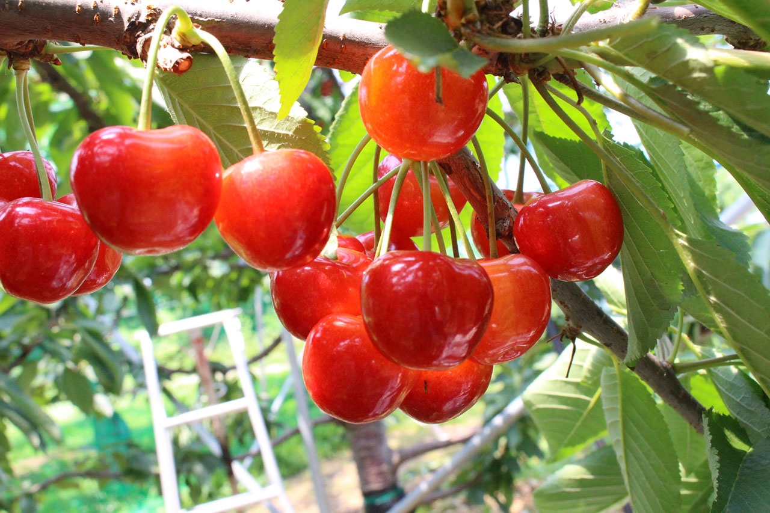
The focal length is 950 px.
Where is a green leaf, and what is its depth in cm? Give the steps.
Location: (645, 255)
Edge pixels: (635, 148), (654, 346)
Apparent span = √((654 − 635)² + (346 − 148)²) = 199 px
True span ≈ 4.3 cm
Depth = focal length × true span ÷ apparent span = 950 × 4.3 ÷ 199 = 20.5 cm
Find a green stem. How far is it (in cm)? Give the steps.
Location: (560, 39)
Edge pixels: (467, 38), (656, 25)
Apparent span = √((656 − 467)² + (38 − 25)²) = 189 px
True span ≈ 3.2 cm
Depth = focal length × true span ÷ apparent span = 950 × 3.2 ÷ 189 = 16.1 cm
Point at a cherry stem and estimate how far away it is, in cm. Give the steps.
Location: (30, 125)
Edge pixels: (16, 60), (47, 200)
Apparent span = √((47 − 16)² + (200 − 60)²) = 143 px
True span ≈ 3.2 cm
Depth = focal length × true span ÷ apparent span = 950 × 3.2 ÷ 143 = 21.3 cm
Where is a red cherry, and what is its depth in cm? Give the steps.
Location: (147, 186)
Edge pixels: (71, 183), (219, 188)
Apparent span = √((219 − 71)² + (188 − 183)²) = 148 px
True span ≈ 2.5 cm
Depth = focal length × true span ÷ apparent span = 950 × 2.5 ÷ 148 = 16.0 cm
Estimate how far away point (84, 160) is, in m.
0.16
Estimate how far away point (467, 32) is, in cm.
17.4
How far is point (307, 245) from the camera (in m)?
0.17
